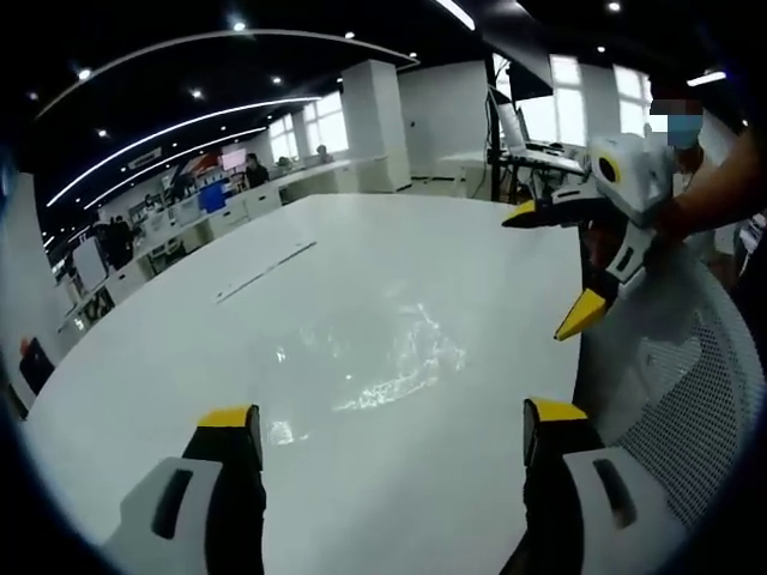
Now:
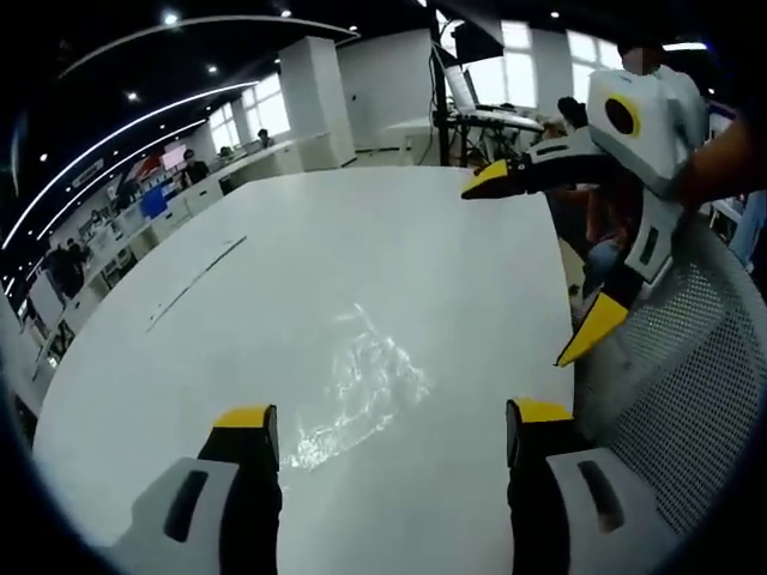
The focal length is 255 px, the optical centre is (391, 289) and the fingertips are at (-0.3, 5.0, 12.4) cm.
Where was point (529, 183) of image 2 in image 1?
[550, 218]
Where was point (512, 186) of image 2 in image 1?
[538, 219]
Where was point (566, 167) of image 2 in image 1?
[577, 206]
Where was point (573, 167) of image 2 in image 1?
[584, 204]
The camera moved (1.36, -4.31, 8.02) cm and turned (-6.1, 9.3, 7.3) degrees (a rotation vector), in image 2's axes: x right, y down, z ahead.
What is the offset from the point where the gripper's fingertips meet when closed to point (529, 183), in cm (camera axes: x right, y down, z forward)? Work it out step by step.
In image 1: (550, 218)
Lens distortion: too large to triangulate
Depth by eye: about 17.2 cm
Right of the camera: about 11.2 cm
Down from the camera: about -8.6 cm
From the fingertips = (right, down, depth) - fingertips = (11.2, -8.6, 17.2) - (-0.3, 5.0, 12.4) = (11.5, -13.6, 4.8) cm
Between the fingers? no
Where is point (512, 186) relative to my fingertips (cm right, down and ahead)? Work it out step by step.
In image 1: (538, 219)
Lens distortion: too large to triangulate
Depth by eye: about 18.0 cm
Right of the camera: about 10.0 cm
Down from the camera: about -8.5 cm
From the fingertips = (right, down, depth) - fingertips = (10.0, -8.5, 18.0) - (-0.3, 5.0, 12.4) = (10.3, -13.5, 5.6) cm
Between the fingers? no
